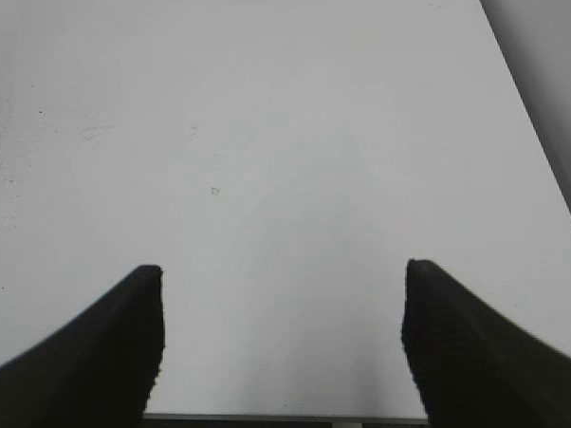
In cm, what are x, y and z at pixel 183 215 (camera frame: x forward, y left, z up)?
(39.5, 8.6, -0.2)

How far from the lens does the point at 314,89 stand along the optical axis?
0.491 meters

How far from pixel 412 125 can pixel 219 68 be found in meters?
0.215

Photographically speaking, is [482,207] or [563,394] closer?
[563,394]

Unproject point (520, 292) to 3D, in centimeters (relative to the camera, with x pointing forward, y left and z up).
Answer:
(36.5, -18.3, -6.1)

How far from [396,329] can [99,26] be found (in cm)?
46.8

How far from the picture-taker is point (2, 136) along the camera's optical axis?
44.1 cm

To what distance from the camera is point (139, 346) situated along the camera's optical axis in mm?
102

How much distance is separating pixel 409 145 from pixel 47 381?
16.43 inches

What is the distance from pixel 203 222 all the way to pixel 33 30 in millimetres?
338

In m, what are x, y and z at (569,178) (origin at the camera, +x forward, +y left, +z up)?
(0.462, -0.282, 0.035)

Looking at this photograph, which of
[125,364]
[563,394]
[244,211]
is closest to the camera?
[563,394]

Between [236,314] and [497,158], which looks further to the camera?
[497,158]

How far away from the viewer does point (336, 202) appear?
0.407 m

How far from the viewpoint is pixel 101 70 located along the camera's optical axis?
49.9 centimetres

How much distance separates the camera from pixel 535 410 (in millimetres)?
63

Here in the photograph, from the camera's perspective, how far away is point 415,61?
1.712 ft

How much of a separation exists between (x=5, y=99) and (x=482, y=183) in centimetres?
47.0

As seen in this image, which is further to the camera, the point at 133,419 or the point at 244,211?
the point at 244,211

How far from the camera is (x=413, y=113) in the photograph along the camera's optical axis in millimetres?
474

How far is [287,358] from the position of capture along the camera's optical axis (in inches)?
13.04

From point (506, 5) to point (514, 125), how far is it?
23.0 cm

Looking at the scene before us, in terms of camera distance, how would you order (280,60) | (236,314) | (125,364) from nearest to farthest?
(125,364) < (236,314) < (280,60)
